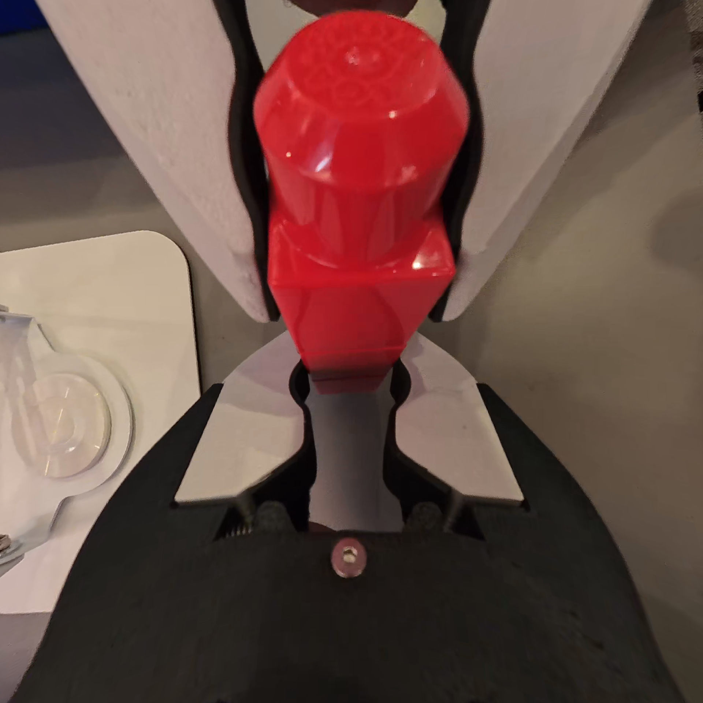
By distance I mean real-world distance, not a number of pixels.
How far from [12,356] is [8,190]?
112 mm

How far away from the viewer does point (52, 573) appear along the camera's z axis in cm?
18.3

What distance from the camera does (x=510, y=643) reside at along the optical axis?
4.0 cm

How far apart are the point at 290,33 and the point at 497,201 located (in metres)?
0.225

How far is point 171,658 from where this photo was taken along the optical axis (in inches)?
1.54

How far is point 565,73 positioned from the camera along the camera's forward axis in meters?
0.041

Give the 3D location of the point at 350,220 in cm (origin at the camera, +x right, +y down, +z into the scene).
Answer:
(0.0, -1.8, 4.0)

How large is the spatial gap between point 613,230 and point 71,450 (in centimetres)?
33.5

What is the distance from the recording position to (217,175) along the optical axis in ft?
0.151

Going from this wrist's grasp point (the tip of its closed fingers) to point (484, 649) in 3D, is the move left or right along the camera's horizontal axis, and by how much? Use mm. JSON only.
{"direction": "right", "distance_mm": 18}

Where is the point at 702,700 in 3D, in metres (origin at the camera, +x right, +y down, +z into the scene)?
(0.183, 0.182, 0.154)

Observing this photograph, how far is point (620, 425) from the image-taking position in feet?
0.526

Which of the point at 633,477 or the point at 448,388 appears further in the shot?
the point at 633,477

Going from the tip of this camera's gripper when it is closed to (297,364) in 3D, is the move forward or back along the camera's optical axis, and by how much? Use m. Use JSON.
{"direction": "back", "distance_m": 0.043}

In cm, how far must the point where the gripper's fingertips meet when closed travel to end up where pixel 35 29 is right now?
29.7

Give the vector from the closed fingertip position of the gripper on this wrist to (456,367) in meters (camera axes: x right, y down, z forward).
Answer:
(0.035, 0.016, -0.044)

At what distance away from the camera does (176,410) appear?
17.9cm

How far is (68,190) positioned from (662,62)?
0.361 metres

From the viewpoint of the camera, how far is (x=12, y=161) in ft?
0.642

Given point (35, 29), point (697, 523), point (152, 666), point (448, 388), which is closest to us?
point (152, 666)

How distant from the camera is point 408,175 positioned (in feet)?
0.112

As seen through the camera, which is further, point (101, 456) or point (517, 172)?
point (101, 456)

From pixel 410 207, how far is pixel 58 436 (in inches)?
9.36

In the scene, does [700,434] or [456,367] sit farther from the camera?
[700,434]

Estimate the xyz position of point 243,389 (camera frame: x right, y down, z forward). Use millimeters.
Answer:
(-33, 12, 89)

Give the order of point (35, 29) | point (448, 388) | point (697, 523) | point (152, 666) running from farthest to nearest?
point (35, 29) > point (697, 523) > point (448, 388) > point (152, 666)

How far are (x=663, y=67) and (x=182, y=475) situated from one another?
295 millimetres
